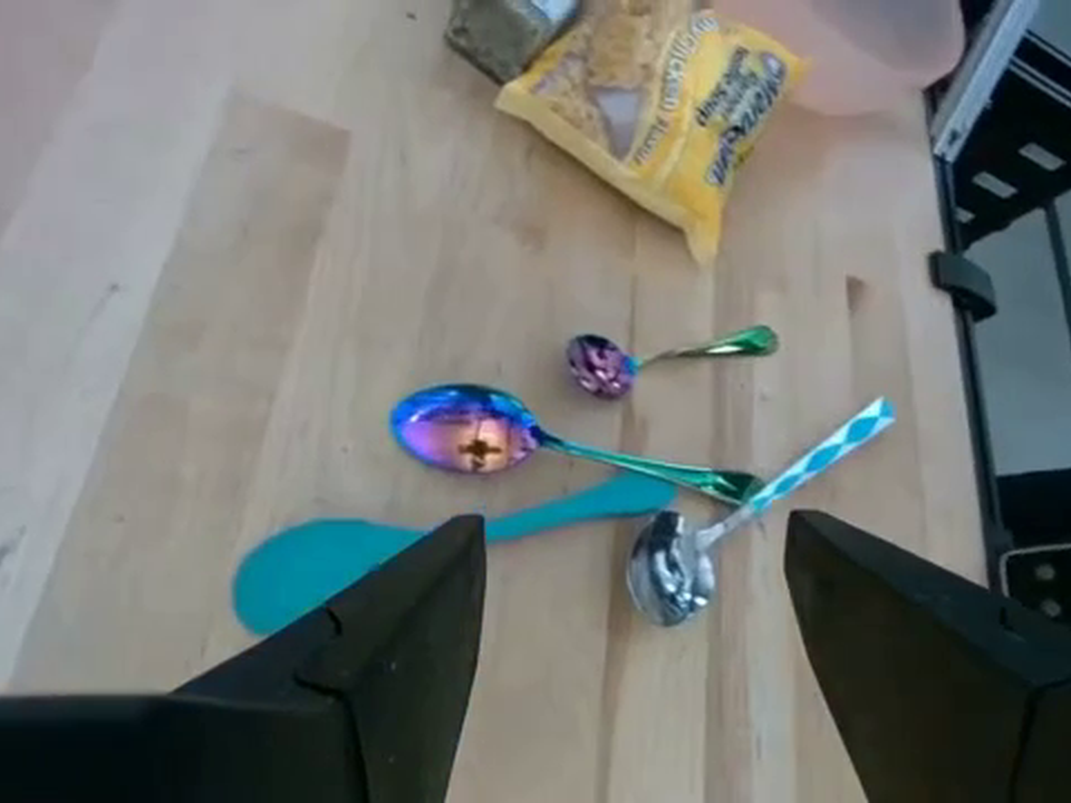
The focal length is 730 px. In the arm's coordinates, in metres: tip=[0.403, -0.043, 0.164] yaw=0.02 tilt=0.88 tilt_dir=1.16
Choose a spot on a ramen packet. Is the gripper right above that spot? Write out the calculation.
Ramen packet: at (654, 88)
Spot straight below the gripper: (376, 647)
Error right in the picture ≈ 0.089 m
Error up in the picture ≈ 0.243 m
Picture right, in the arm's axes = (cos(yaw), sin(yaw)) = (cos(0.02), sin(0.02)) = (1.000, 0.020)
Picture up, in the arm's axes = (-sin(yaw), cos(yaw)) = (-0.020, 1.000)
Move = error right * picture right + error up * picture up = 0.089 * (1.000, 0.020) + 0.243 * (-0.020, 1.000) = (0.084, 0.245) m
Target = tip + move = (0.403, -0.043) + (0.084, 0.245) = (0.487, 0.202) m
Distance to move = sqrt(0.084^2 + 0.245^2) = 0.259 m
Lined up (within 0.02 m)? 0.259 >= 0.02, so no
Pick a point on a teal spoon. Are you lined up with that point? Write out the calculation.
Teal spoon: at (317, 556)
Spot straight below the gripper: (376, 647)
Error right in the picture ≈ -0.023 m
Error up in the picture ≈ 0.026 m
Picture right, in the arm's axes = (cos(yaw), sin(yaw)) = (cos(0.02), sin(0.02)) = (1.000, 0.020)
Picture up, in the arm's axes = (-sin(yaw), cos(yaw)) = (-0.020, 1.000)
Move = error right * picture right + error up * picture up = -0.023 * (1.000, 0.020) + 0.026 * (-0.020, 1.000) = (-0.024, 0.026) m
Target = tip + move = (0.403, -0.043) + (-0.024, 0.026) = (0.379, -0.017) m
Distance to move = sqrt((-0.024)^2 + 0.026^2) = 0.035 m
Lined up (within 0.02 m)? 0.035 >= 0.02, so no
